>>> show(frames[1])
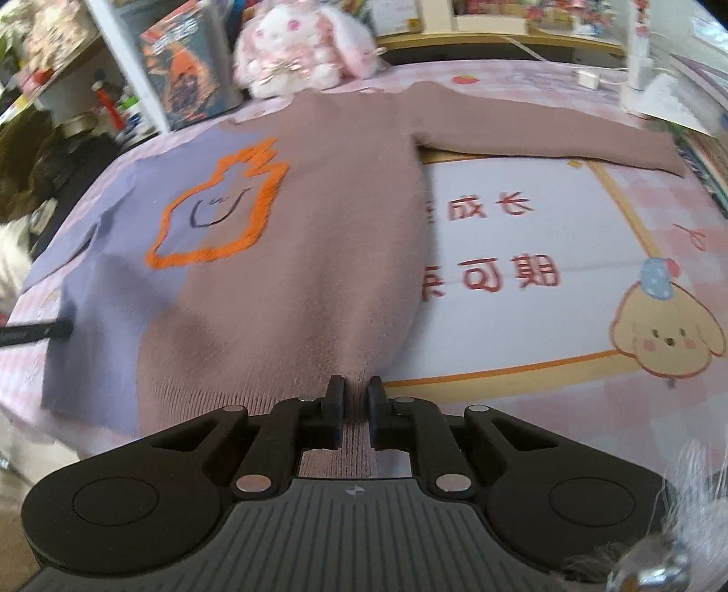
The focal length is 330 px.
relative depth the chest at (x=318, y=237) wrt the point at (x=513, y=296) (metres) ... 0.046
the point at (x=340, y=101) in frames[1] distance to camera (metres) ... 0.362
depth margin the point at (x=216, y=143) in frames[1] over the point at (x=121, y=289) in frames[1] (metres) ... 0.140
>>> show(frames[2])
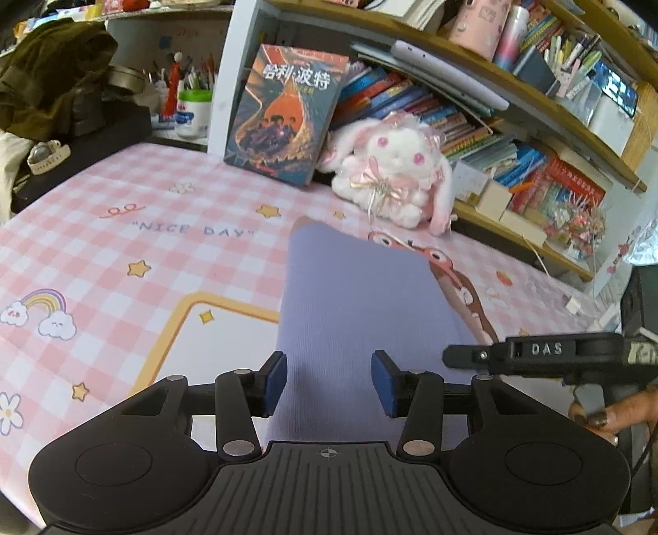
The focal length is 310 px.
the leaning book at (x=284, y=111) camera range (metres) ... 0.440
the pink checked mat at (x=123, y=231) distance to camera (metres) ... 0.299
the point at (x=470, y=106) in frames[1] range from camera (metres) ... 0.297
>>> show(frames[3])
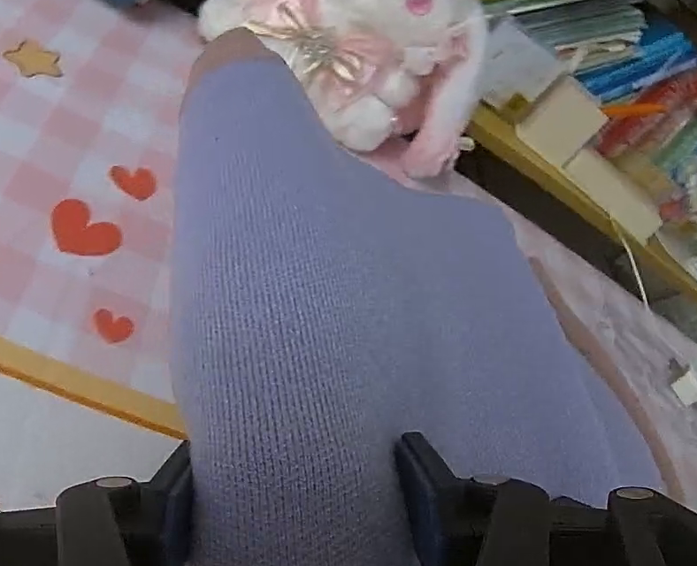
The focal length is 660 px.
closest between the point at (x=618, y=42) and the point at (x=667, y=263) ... point at (x=618, y=42)
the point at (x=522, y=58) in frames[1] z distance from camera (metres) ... 0.403
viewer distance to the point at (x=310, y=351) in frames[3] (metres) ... 0.134
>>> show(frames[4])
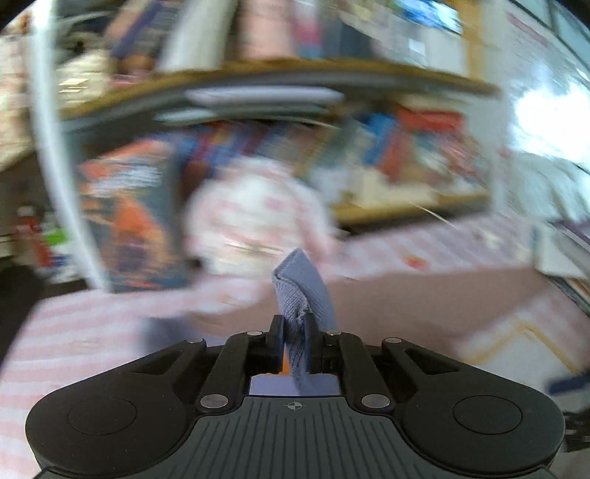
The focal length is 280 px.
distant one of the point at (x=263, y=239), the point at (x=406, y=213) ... point at (x=406, y=213)
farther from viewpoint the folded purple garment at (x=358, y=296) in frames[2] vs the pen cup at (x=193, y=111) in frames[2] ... pen cup
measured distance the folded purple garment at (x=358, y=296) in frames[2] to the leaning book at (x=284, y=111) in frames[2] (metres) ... 0.366
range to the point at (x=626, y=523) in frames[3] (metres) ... 0.086
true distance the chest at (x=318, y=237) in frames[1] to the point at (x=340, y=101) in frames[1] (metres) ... 0.243
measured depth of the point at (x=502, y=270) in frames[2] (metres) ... 0.494
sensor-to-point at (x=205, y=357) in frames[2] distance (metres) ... 0.223
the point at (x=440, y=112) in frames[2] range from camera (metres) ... 0.494
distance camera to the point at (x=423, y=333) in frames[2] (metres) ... 0.222
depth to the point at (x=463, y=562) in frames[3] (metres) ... 0.101
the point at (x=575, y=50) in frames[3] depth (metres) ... 0.567
